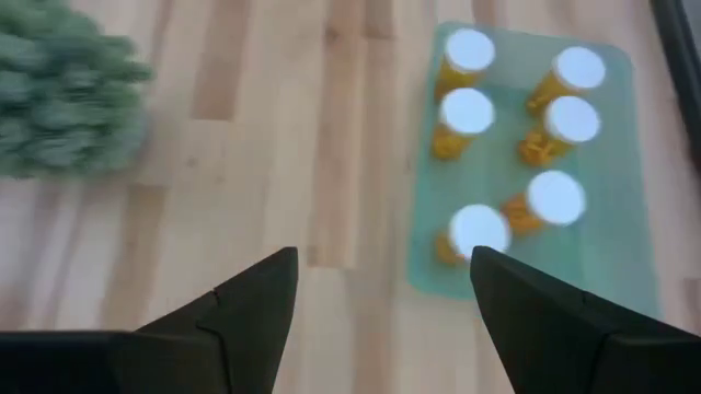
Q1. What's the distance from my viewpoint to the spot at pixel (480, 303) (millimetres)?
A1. around 101 mm

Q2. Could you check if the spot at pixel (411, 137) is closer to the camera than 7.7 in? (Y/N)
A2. N

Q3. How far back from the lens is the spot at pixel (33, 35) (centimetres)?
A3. around 23.6 cm

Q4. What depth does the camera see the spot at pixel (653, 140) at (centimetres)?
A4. around 39.1 cm

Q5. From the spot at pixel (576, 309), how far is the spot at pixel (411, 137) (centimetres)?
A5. around 32.7 cm

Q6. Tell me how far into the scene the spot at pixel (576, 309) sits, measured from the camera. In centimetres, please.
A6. around 6.5 cm

